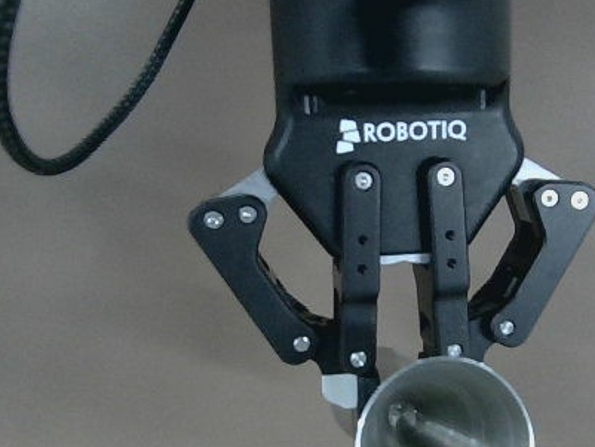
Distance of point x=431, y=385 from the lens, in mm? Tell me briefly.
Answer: Relative to the camera, point x=431, y=385 sits at a depth of 215 millimeters.
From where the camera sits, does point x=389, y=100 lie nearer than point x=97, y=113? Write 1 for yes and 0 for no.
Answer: 1
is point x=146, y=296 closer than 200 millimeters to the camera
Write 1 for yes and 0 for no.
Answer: 0
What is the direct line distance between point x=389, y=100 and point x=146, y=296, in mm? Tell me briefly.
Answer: Going straight from point x=389, y=100 to point x=146, y=296 covers 230 millimeters.
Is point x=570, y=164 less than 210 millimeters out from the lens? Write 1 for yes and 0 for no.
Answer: 0
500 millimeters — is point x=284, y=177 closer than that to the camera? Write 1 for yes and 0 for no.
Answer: 1
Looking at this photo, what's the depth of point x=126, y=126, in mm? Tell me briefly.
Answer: Along the camera's viewing axis, point x=126, y=126 is 453 millimeters out.
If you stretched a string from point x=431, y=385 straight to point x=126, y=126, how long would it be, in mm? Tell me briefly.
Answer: The direct distance between point x=431, y=385 and point x=126, y=126 works out to 303 millimeters.
